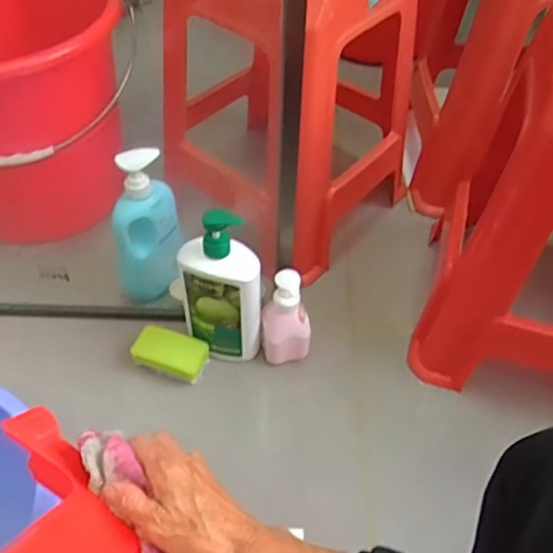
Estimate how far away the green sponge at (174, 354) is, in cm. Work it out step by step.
Opposite edges: (135, 340), (205, 365)
Physical size ≈ 10.9 cm
Size in the image = sqrt((205 - 135)^2 + (365 - 340)^2) = 74 px
Focal length ≈ 580 px
Depth = focal length * physical size / size in the image = 580 * 10.9 / 74 = 85.4 cm
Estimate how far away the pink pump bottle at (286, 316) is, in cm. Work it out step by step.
Opposite edges: (284, 268), (287, 362)
Physical size ≈ 13.6 cm
Size in the image = sqrt((287 - 284)^2 + (362 - 268)^2) = 94 px
Depth = focal length * physical size / size in the image = 580 * 13.6 / 94 = 83.9 cm
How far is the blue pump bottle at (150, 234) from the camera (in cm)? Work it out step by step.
Opposite edges: (136, 148), (155, 299)
Physical size ≈ 22.6 cm
Size in the image = sqrt((155 - 136)^2 + (299 - 148)^2) = 152 px
Depth = focal length * physical size / size in the image = 580 * 22.6 / 152 = 86.2 cm
